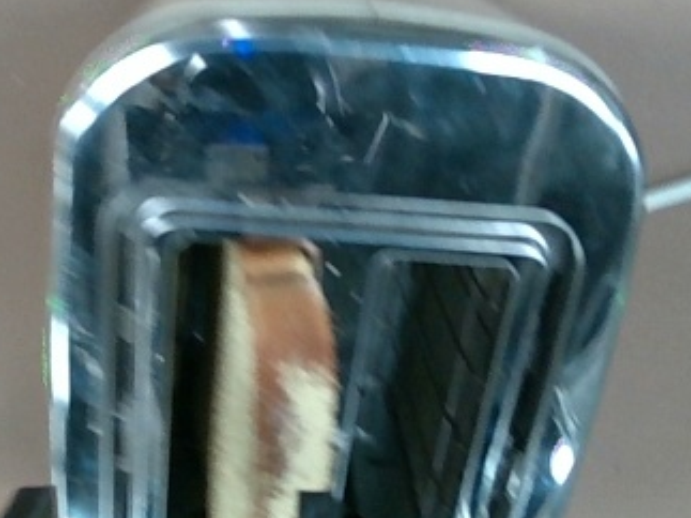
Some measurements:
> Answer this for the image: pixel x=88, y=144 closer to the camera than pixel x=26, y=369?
yes
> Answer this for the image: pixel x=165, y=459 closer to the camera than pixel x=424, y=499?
yes
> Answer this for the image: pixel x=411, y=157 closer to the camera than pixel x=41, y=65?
yes
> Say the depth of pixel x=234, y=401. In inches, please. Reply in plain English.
The depth is 8.0 inches.
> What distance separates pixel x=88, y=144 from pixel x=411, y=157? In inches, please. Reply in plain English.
About 3.1 inches.
